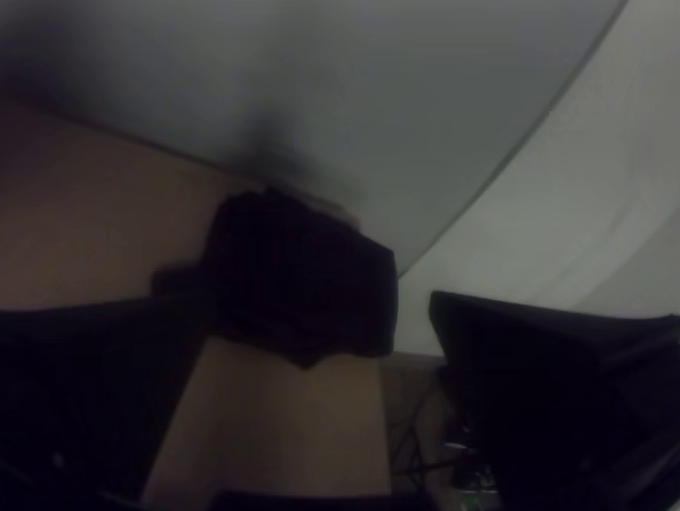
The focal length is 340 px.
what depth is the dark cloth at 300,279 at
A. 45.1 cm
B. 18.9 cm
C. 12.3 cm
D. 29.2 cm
A
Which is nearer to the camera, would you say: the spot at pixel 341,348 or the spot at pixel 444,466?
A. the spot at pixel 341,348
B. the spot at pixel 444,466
A
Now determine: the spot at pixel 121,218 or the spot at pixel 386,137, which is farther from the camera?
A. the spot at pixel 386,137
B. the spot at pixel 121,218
A
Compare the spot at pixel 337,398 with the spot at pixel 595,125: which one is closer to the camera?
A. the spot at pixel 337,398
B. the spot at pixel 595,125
A
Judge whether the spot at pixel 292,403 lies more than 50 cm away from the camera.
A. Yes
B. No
B
